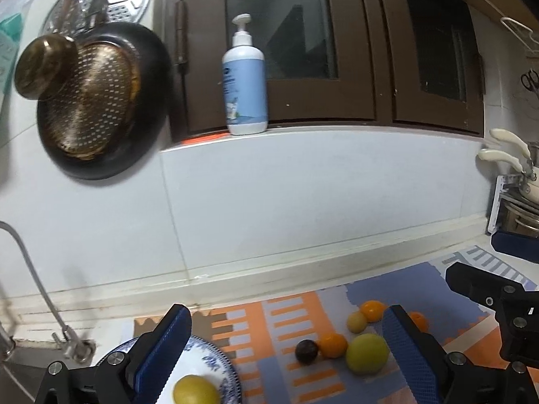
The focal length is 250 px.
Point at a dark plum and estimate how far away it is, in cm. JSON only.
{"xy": [305, 351], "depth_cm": 26.3}
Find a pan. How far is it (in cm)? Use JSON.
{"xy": [99, 101], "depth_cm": 19.9}
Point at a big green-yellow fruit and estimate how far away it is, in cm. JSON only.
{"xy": [367, 353], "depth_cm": 23.6}
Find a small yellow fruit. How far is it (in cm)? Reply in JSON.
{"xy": [357, 321], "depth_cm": 30.1}
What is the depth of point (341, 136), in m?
0.34
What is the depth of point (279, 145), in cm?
32.8
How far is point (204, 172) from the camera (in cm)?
31.8
